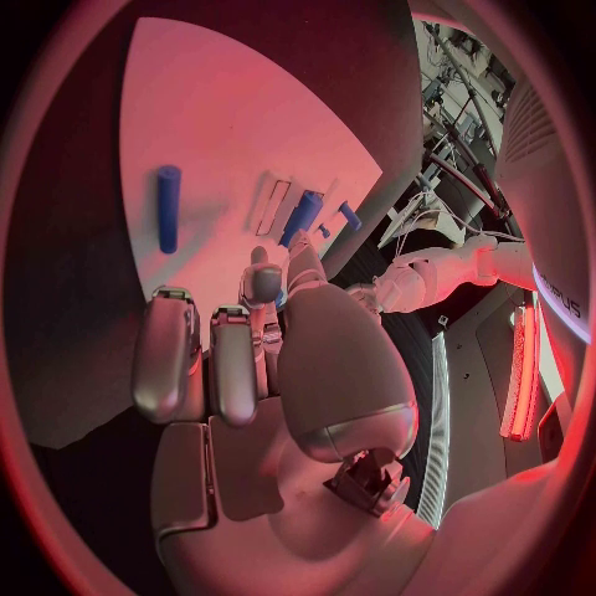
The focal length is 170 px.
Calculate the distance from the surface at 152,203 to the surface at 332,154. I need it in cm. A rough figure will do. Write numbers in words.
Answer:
eighteen centimetres
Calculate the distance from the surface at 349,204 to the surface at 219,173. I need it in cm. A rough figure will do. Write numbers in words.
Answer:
twenty-five centimetres
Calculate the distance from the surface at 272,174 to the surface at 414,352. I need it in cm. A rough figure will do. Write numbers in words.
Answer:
two hundred thirty-eight centimetres
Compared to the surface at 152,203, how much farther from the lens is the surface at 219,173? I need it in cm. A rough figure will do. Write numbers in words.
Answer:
two centimetres
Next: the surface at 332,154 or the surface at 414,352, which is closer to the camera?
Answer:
the surface at 332,154
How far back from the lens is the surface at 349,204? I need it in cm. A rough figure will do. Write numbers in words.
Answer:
twenty-nine centimetres
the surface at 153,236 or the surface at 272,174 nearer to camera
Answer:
the surface at 153,236
